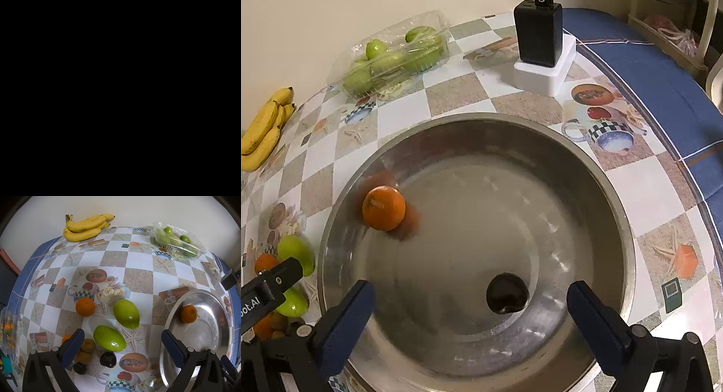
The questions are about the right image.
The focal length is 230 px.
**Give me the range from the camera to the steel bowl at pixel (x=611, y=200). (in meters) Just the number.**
0.132

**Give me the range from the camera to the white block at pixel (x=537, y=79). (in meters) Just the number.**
0.210

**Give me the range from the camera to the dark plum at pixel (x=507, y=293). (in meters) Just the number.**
0.130

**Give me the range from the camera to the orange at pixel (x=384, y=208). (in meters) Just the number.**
0.163

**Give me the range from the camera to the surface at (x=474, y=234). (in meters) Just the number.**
0.173

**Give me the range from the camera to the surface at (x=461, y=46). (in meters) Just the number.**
0.301

